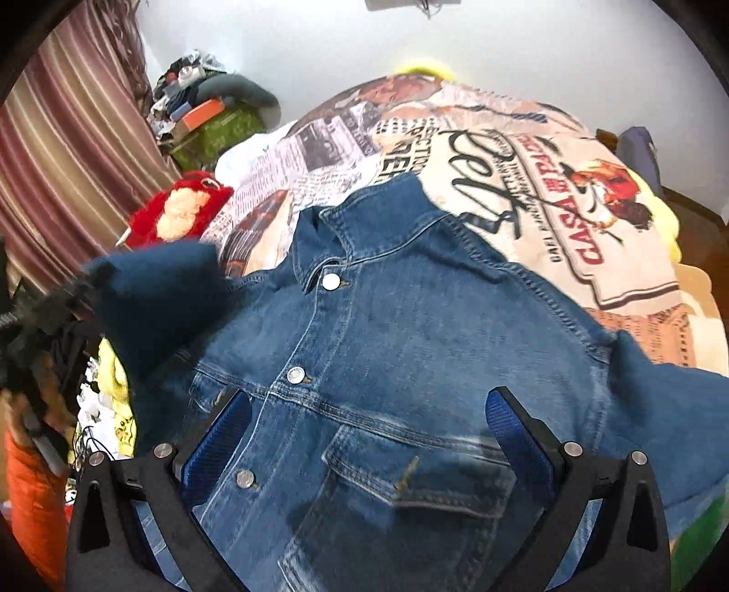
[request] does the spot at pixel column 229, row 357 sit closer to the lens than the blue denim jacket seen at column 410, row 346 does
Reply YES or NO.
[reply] NO
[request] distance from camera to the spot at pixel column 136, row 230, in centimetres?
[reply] Somewhere near 50.4 centimeters.
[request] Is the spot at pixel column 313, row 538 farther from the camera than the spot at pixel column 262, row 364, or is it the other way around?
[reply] Farther: the spot at pixel column 262, row 364
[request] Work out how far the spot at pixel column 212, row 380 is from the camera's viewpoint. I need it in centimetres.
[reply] About 29.8 centimeters.
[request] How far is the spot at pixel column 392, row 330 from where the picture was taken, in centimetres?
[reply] Somewhere near 23.5 centimeters.
